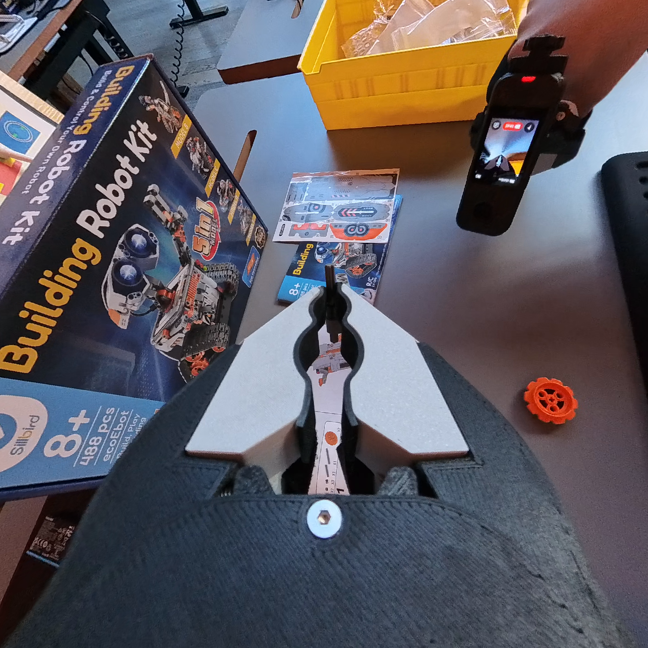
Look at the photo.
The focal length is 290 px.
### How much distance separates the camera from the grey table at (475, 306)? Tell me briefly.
The distance from the camera to the grey table at (475, 306) is 31.6cm.

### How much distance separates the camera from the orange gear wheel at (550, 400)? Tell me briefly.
The distance from the camera to the orange gear wheel at (550, 400) is 26.1cm.

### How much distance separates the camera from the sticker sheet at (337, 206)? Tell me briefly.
The distance from the camera to the sticker sheet at (337, 206) is 41.4cm.

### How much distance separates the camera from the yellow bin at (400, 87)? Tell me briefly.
The distance from the camera to the yellow bin at (400, 87) is 38.6cm.

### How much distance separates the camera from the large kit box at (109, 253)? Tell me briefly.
The distance from the camera to the large kit box at (109, 253) is 21.7cm.

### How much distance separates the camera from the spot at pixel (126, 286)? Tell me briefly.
The distance from the camera to the spot at pixel (126, 286) is 23.1cm.

